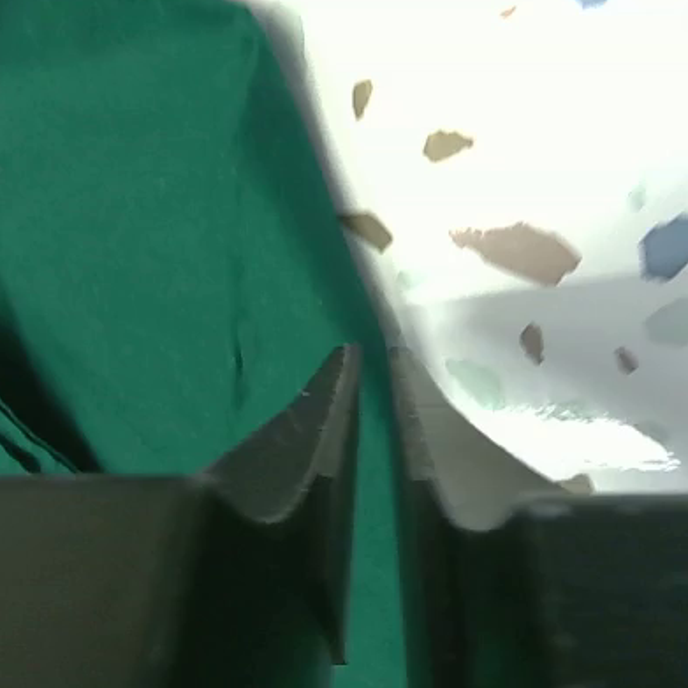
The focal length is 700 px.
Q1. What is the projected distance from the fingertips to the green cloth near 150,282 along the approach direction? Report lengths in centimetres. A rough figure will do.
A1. 6 centimetres.

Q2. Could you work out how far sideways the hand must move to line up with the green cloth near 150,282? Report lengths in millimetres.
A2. 73 millimetres to the left.

